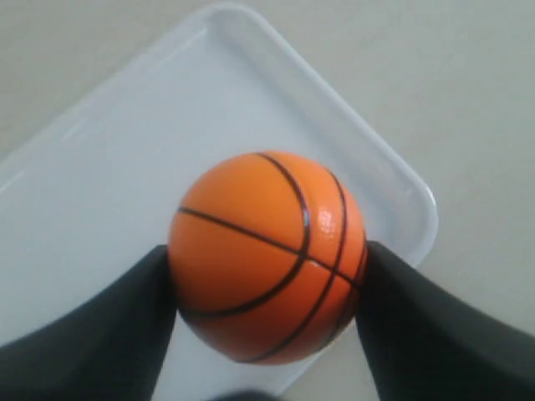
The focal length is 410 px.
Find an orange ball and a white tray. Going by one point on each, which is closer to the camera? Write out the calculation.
Orange ball: pixel (268, 238), depth: about 9.9 cm
White tray: pixel (92, 191), depth: about 24.0 cm
Comparison: 9.9 < 24.0
Closer to the camera: orange ball
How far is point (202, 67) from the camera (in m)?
0.253
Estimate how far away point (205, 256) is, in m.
0.102
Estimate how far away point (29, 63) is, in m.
0.266
